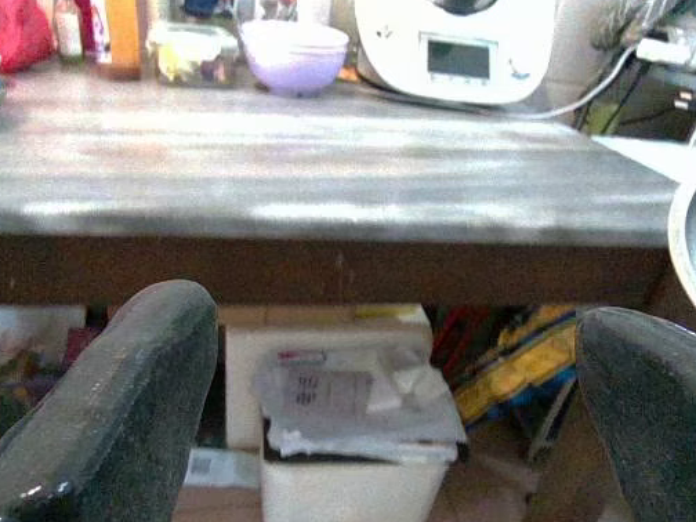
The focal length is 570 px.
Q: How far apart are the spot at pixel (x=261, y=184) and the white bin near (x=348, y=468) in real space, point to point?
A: roughly 22.2 inches
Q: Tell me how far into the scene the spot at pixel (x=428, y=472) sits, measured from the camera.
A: roughly 35.2 inches
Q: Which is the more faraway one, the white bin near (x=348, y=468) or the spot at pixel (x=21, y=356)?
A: the spot at pixel (x=21, y=356)
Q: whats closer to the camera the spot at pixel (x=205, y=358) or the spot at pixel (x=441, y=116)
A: the spot at pixel (x=205, y=358)
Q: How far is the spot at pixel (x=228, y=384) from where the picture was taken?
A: roughly 40.8 inches
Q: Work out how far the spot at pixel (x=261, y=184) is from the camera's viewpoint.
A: roughly 17.9 inches
